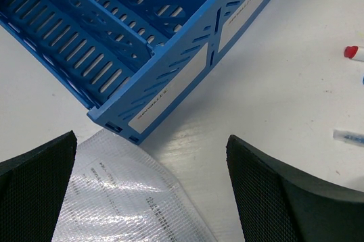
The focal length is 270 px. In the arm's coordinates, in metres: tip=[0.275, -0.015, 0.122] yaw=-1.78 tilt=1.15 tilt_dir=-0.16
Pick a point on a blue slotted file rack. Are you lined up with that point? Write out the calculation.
Blue slotted file rack: at (148, 24)
Spot straight below the gripper: (170, 156)
Error right in the image ≈ -0.022 m
Error up in the image ≈ 0.142 m
Image right, in the arm's axes = (cos(yaw), sin(yaw)) = (cos(-1.78), sin(-1.78)) = (-0.208, -0.978)
Image up, in the arm's axes = (-sin(yaw), cos(yaw)) = (0.978, -0.208)
Move = error right * image right + error up * image up = -0.022 * (-0.208, -0.978) + 0.142 * (0.978, -0.208) = (0.143, -0.008) m
New position = tip + move = (0.275, -0.015) + (0.143, -0.008) = (0.418, -0.023) m
Length of the move = sqrt(0.143^2 + (-0.008)^2) = 0.143 m
Lined up (within 0.02 m)? 0.143 >= 0.02, so no
